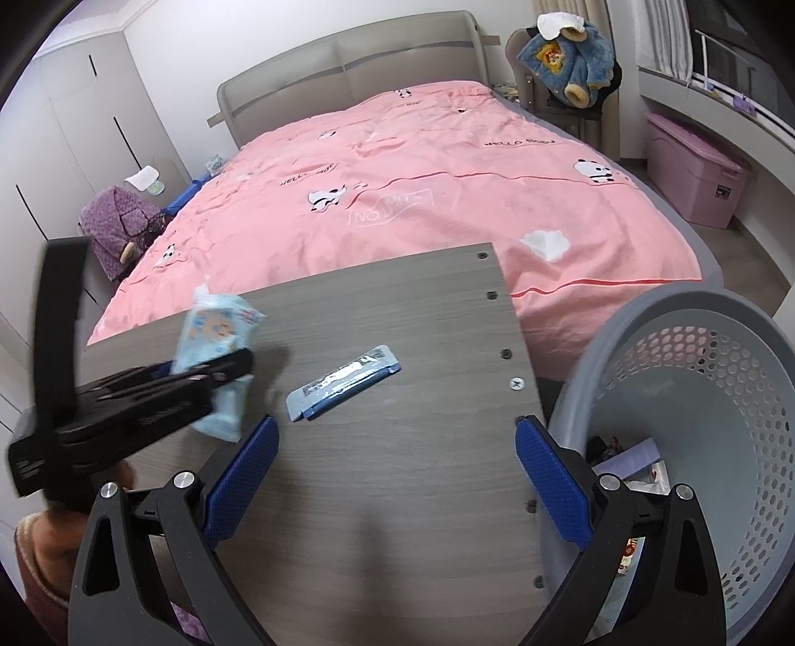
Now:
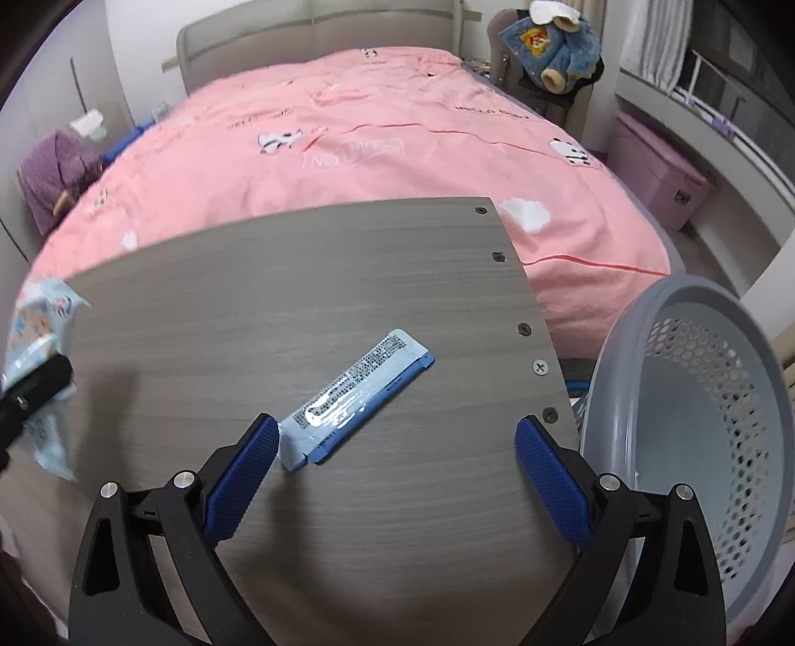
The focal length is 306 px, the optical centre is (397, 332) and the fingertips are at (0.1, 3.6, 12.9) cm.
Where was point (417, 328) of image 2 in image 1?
[417, 359]
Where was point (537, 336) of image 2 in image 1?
[517, 359]
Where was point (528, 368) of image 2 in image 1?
[506, 384]
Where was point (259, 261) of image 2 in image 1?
[311, 313]
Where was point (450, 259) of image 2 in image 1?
[452, 302]
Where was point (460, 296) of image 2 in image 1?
[456, 331]
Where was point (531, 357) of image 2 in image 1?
[509, 375]
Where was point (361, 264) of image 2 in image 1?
[384, 312]
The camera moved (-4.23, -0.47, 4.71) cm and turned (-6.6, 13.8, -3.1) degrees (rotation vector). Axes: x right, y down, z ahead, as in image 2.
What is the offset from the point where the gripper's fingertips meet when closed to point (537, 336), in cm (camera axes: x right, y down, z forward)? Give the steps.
Same point in image 1: (517, 359)
Lens distortion: small
With the camera's turn undone = (517, 359) rotated by (6.6, -13.8, 3.1) degrees = (437, 327)
Parallax in x = 437 - 537 = -100 px
Pixels from centre = 437 - 397 = 40 px
Depth = (focal length × move right - pixels from centre × move ahead) / parallax = (306 × (-4.23) - 40 × 4.71) / (-100) = (-1294.38 - 188.4) / (-100) = -1482.78 / (-100) = 14.8 cm
Right of the camera ≈ 7.3 cm
Down from the camera ≈ 0.2 cm
Offset = (right, down, depth) - fingertips = (7.3, 0.2, 14.8) - (0.1, 3.6, 12.9) = (7.2, -3.4, 1.9) cm
If I closed now, would that point be between the fingertips? no
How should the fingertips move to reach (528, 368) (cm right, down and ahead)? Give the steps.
Same point in image 1: (506, 384)
Lens distortion: small
With the camera's turn undone = (506, 384) rotated by (6.6, -13.8, 3.1) degrees = (425, 350)
Parallax in x = 425 - 528 = -103 px
Pixels from centre = 425 - 397 = 28 px
Depth = (focal length × move right - pixels from centre × move ahead) / parallax = (306 × (-4.23) - 28 × 4.71) / (-103) = (-1294.38 - 131.88) / (-103) = -1426.26 / (-103) = 13.8 cm
Right of the camera ≈ 6.3 cm
Down from the camera ≈ 1.7 cm
Offset = (right, down, depth) - fingertips = (6.3, 1.7, 13.8) - (0.1, 3.6, 12.9) = (6.2, -1.9, 0.9) cm
If I closed now, would that point be between the fingertips? no
